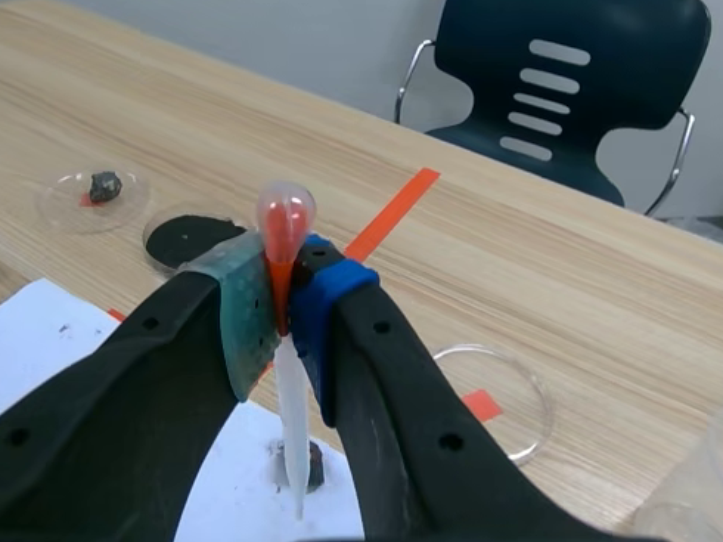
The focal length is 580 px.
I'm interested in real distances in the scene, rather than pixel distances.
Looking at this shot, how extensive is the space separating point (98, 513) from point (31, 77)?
28.37 inches

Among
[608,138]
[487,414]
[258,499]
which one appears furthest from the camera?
[608,138]

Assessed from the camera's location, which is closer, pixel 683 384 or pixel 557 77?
pixel 683 384

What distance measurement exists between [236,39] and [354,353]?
1250mm

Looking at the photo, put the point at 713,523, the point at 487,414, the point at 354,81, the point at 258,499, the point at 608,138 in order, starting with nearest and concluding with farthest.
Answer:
the point at 713,523 → the point at 258,499 → the point at 487,414 → the point at 354,81 → the point at 608,138

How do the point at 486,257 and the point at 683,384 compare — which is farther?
the point at 486,257

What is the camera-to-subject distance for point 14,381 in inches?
13.99

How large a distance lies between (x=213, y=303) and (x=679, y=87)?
43.30 inches

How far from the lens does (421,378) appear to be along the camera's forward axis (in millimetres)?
75

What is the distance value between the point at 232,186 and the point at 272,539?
0.323 m

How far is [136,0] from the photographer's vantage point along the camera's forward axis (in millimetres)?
1126

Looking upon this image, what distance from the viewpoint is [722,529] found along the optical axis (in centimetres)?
27.3

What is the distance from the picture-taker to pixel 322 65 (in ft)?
4.069

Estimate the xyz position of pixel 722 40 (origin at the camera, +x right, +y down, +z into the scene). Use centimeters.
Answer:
(84.5, -54.0, 135.0)

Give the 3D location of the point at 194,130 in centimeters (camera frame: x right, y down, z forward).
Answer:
(-17.6, -14.8, 59.6)

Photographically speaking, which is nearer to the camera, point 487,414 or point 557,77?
point 487,414

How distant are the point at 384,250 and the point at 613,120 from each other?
807 mm

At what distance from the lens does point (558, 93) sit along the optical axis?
3.666 ft

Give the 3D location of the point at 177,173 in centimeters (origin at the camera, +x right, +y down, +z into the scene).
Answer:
(-17.5, -9.3, 53.9)

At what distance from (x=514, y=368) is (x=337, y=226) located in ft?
0.629

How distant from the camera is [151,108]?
0.620 meters

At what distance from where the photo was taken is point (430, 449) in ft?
0.212

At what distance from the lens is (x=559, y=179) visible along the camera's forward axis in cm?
116.4
